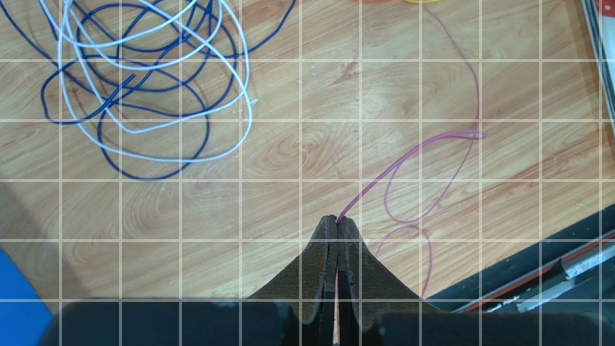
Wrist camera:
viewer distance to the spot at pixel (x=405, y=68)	30 centimeters
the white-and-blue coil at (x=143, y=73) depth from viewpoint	29 centimeters
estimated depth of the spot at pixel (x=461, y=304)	36 centimeters
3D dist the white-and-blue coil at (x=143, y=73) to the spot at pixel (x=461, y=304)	33 centimeters
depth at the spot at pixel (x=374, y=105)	30 centimeters
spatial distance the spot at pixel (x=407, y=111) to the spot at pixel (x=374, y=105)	3 centimeters
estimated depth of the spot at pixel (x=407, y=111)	31 centimeters
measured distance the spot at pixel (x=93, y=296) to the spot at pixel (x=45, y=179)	9 centimeters
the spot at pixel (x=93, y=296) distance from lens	31 centimeters
